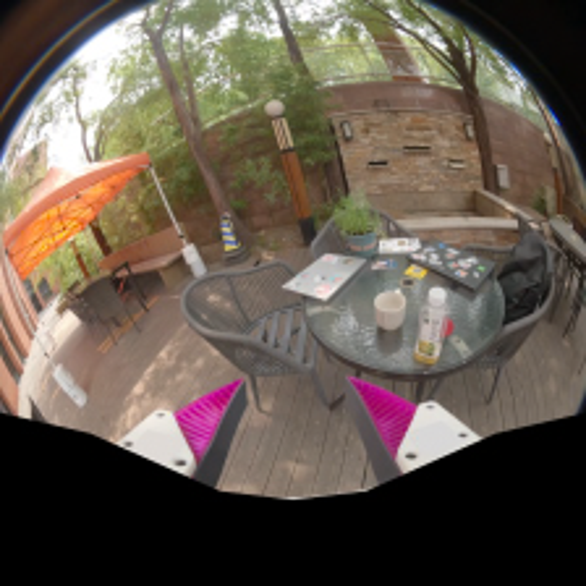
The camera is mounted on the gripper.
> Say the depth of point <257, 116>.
approx. 2445 mm
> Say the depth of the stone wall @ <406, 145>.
approx. 2680 mm
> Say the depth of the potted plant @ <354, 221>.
approx. 939 mm
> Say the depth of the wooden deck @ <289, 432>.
approx. 1124 mm
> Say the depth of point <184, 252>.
approx. 3069 mm
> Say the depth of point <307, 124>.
approx. 2497 mm
